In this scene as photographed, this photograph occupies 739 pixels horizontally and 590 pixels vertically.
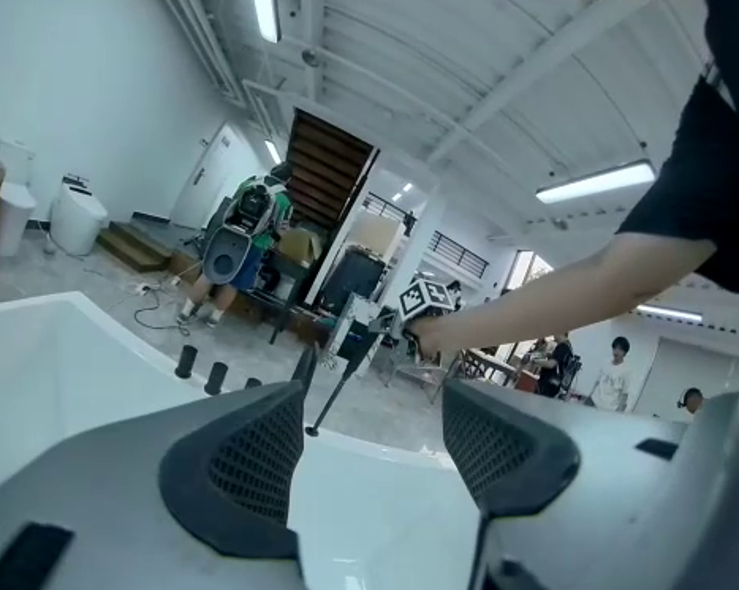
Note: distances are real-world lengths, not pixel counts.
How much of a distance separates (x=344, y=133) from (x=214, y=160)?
2.63 metres

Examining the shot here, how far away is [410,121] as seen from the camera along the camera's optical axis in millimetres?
2383

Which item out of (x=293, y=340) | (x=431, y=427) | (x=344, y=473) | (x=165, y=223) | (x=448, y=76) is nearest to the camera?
(x=344, y=473)

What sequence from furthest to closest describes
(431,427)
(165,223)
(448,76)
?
(165,223)
(431,427)
(448,76)

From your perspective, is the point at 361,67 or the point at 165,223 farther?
the point at 165,223

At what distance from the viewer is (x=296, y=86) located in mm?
2411

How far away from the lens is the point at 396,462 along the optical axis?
701 millimetres

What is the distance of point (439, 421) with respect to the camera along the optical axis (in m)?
2.43

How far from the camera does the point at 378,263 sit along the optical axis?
3.18m

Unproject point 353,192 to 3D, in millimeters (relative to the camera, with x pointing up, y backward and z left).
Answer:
(1750, -3820, 276)

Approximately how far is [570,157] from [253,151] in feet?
19.18

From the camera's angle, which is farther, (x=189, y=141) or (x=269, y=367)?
(x=189, y=141)

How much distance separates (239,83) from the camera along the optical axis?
2.33 m

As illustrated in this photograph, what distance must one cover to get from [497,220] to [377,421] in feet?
10.16

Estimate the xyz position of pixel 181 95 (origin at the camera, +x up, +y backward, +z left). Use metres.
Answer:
(2.545, -2.018, 2.530)

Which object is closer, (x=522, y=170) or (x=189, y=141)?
(x=522, y=170)

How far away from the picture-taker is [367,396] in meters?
2.34

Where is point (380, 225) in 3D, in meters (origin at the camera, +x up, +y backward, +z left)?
(1.351, -4.485, -0.214)

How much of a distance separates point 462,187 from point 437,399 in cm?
290.8

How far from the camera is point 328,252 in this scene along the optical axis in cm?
306.6

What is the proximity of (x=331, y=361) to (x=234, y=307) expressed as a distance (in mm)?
1290

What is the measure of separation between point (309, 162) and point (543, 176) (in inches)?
136.25

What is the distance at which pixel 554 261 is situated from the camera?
3.50 meters
